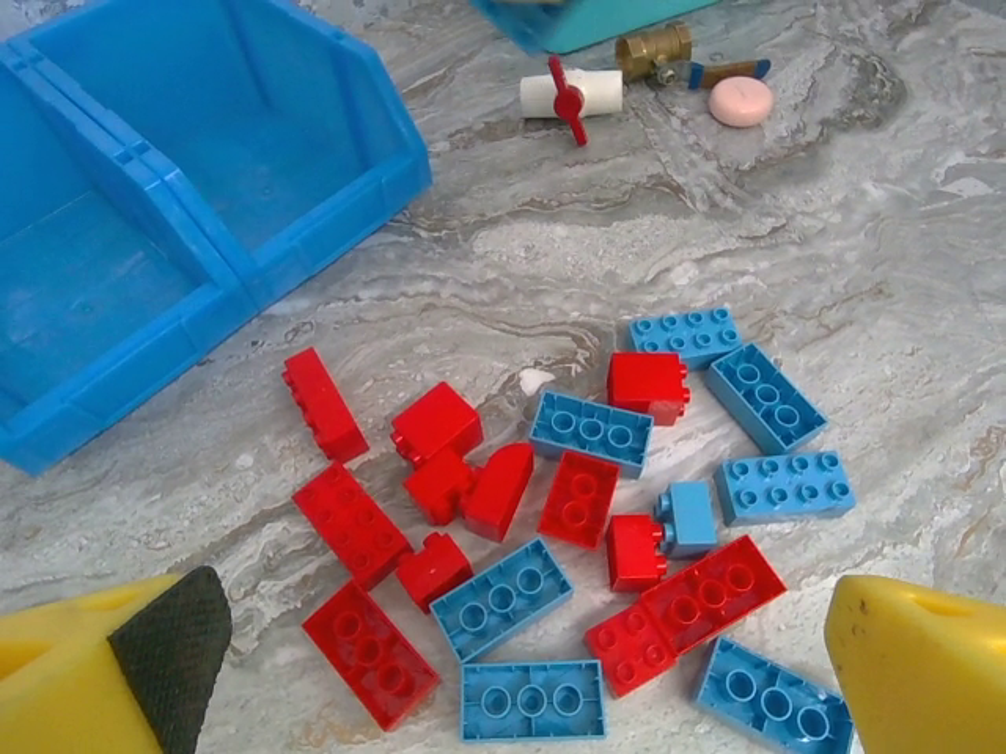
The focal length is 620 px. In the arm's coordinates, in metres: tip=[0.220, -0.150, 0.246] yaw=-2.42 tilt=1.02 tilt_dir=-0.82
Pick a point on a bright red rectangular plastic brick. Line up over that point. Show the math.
Bright red rectangular plastic brick: at (354, 527)
Where the gripper would land: (545, 717)
Error right in the image ≈ -0.097 m
Error up in the image ≈ 0.088 m
Image right, in the arm's axes = (cos(yaw), sin(yaw)) = (cos(-2.42), sin(-2.42)) = (-0.751, -0.661)
Image up, in the arm's axes = (-sin(yaw), cos(yaw)) = (0.661, -0.751)
Move = error right × image right + error up × image up = -0.097 × (-0.751, -0.661) + 0.088 × (0.661, -0.751) = (0.131, -0.002) m
New position = tip + move = (0.220, -0.150) + (0.131, -0.002) = (0.351, -0.152) m
Distance to move = √(0.131² + (-0.002)²) = 0.131 m
Lined up before moving (within 0.02 m)? 0.131 ≥ 0.02, so no
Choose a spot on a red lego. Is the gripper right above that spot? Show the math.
Red lego: at (389, 676)
Where the gripper would land: (545, 717)
Error right in the image ≈ -0.071 m
Error up in the image ≈ 0.017 m
Image right, in the arm's axes = (cos(yaw), sin(yaw)) = (cos(-2.42), sin(-2.42)) = (-0.751, -0.661)
Image up, in the arm's axes = (-sin(yaw), cos(yaw)) = (0.661, -0.751)
Move = error right × image right + error up × image up = -0.071 × (-0.751, -0.661) + 0.017 × (0.661, -0.751) = (0.065, 0.034) m
New position = tip + move = (0.220, -0.150) + (0.065, 0.034) = (0.285, -0.116) m
Distance to move = √(0.065² + 0.034²) = 0.073 m
Lined up (within 0.02 m)? 0.073 ≥ 0.02, so no
